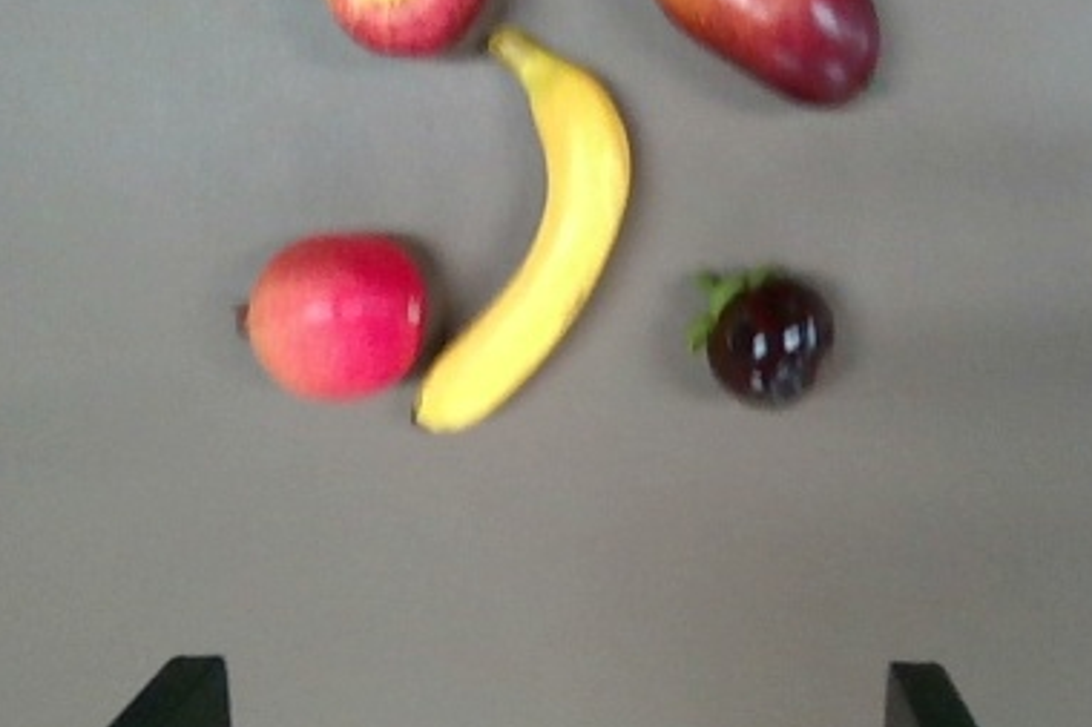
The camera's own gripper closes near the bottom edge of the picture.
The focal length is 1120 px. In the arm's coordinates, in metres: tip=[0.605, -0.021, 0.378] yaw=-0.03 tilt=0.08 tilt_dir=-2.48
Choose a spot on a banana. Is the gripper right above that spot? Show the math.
Banana: pixel (498, 352)
Spot straight below the gripper: (656, 317)
Gap right in the image ~ -0.072 m
Gap up in the image ~ -0.010 m
Image right, in the arm's axes = (cos(yaw), sin(yaw)) = (cos(-0.03), sin(-0.03)) = (1.000, -0.030)
Image up, in the arm's axes = (-sin(yaw), cos(yaw)) = (0.030, 1.000)
Move = gap right * image right + gap up * image up = -0.072 * (1.000, -0.030) + (-0.010) * (0.030, 1.000) = (-0.072, -0.008) m
Goal = tip + move = (0.605, -0.021) + (-0.072, -0.008) = (0.533, -0.029) m
Length of the move = sqrt((-0.072)**2 + (-0.008)**2) = 0.072 m
Lined up (within 0.02 m)? 0.072 >= 0.02, so no
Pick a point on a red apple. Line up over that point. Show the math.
Red apple: pixel (334, 317)
Spot straight below the gripper: (656, 317)
Gap right in the image ~ -0.138 m
Gap up in the image ~ 0.012 m
Image right, in the arm's axes = (cos(yaw), sin(yaw)) = (cos(-0.03), sin(-0.03)) = (1.000, -0.030)
Image up, in the arm's axes = (-sin(yaw), cos(yaw)) = (0.030, 1.000)
Move = gap right * image right + gap up * image up = -0.138 * (1.000, -0.030) + 0.012 * (0.030, 1.000) = (-0.138, 0.016) m
Goal = tip + move = (0.605, -0.021) + (-0.138, 0.016) = (0.467, -0.005) m
Length of the move = sqrt((-0.138)**2 + 0.016**2) = 0.139 m
Lined up already (within 0.02 m)? 0.139 >= 0.02, so no
